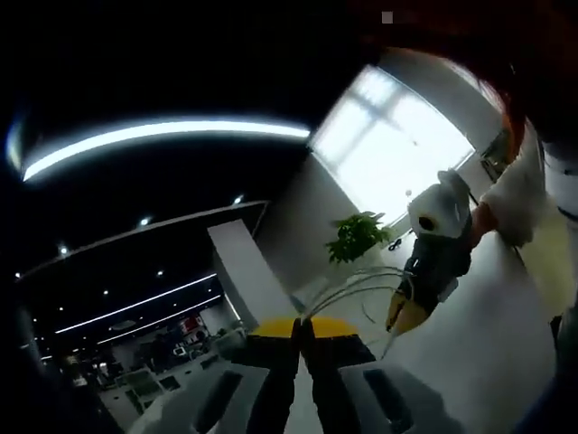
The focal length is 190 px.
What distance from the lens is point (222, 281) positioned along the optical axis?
2.850 m

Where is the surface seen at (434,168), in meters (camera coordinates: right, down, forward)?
(1.572, -0.688, 1.704)

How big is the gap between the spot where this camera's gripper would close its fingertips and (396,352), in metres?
0.188

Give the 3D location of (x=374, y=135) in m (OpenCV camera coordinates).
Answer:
(0.972, -1.193, 2.094)

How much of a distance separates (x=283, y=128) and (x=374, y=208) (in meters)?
1.534

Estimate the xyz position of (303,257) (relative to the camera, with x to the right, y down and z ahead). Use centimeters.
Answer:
(9.4, 50.4, 330.1)

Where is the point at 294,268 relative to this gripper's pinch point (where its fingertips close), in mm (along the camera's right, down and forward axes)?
(-65, 689, 3373)

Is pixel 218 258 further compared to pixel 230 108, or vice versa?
pixel 218 258

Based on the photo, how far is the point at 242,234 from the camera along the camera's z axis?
3.056 meters

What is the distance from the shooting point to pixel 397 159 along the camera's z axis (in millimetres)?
1985

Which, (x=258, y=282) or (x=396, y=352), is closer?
(x=396, y=352)

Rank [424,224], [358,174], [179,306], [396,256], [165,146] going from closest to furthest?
[424,224] → [396,256] → [165,146] → [358,174] → [179,306]

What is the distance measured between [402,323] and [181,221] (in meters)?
2.941

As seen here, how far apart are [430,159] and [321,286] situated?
1861mm

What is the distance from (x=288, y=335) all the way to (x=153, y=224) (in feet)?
9.094

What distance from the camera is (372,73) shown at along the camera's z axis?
1.782m

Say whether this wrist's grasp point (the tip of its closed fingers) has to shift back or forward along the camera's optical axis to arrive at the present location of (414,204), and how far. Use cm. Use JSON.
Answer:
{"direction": "forward", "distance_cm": 6.6}

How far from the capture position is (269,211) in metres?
3.680

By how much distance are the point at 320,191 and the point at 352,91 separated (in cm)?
159.7

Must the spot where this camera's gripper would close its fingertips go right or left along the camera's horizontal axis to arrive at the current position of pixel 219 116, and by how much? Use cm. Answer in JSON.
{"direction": "left", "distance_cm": 82.5}

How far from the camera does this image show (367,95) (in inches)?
77.42

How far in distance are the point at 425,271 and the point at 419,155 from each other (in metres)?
2.230

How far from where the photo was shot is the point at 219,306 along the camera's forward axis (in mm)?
4854

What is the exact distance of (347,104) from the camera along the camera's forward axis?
2.192m

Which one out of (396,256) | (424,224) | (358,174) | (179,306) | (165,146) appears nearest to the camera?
(424,224)

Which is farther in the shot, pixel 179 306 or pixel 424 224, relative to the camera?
pixel 179 306

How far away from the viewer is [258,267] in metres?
2.874
